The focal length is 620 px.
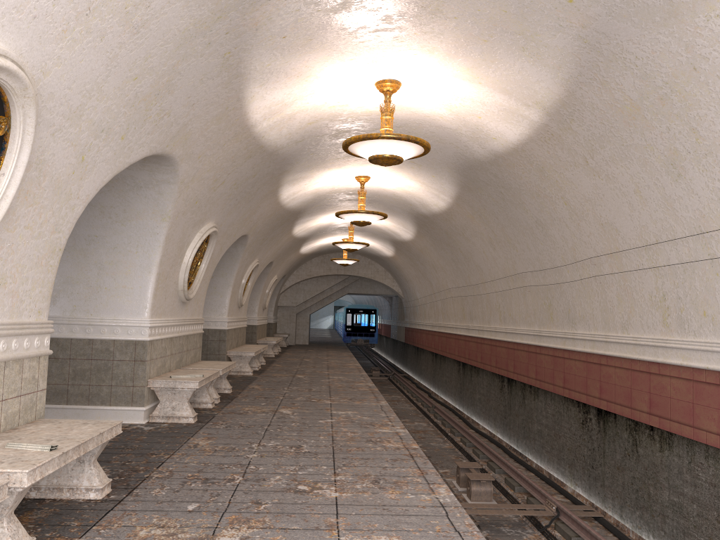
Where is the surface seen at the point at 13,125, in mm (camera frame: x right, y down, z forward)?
(-1970, -820, 3540)

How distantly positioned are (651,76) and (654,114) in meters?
0.43

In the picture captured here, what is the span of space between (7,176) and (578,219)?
6284mm

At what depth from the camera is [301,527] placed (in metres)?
3.93

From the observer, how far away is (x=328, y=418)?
814 centimetres

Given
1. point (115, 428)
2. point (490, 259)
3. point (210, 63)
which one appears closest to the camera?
point (115, 428)

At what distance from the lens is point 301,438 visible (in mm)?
6779

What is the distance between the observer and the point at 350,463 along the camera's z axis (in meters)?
5.69

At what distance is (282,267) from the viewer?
2126 cm

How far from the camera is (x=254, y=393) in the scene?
10448mm

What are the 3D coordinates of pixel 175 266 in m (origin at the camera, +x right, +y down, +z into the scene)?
(-2.44, -0.04, 8.25)

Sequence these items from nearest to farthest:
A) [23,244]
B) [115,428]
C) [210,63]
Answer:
1. [23,244]
2. [115,428]
3. [210,63]

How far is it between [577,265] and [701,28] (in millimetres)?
4401

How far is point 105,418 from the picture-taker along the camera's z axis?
24.0ft

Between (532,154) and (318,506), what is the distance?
16.6 ft

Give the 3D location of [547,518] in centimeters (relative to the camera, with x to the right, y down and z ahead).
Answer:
(227, 301, 756)

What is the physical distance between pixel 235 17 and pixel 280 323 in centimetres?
2330

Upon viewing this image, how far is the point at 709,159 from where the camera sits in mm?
5046

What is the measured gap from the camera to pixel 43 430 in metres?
4.19

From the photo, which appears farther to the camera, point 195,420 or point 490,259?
point 490,259

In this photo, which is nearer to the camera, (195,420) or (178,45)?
(178,45)

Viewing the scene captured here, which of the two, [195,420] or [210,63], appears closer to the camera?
[210,63]

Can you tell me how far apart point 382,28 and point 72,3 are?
9.95 ft
